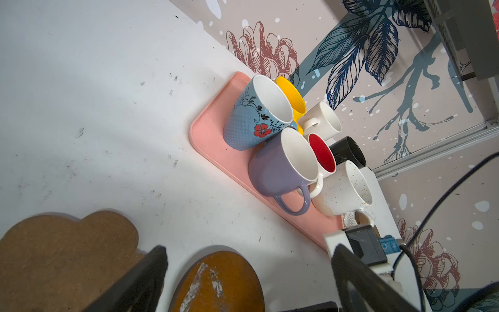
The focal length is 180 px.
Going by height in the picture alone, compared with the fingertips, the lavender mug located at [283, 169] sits higher.
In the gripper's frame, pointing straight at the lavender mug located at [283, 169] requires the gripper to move down.
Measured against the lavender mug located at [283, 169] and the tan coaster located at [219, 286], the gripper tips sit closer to the tan coaster.
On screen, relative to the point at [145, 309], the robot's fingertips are higher.
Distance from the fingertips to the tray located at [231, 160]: 205 millimetres.
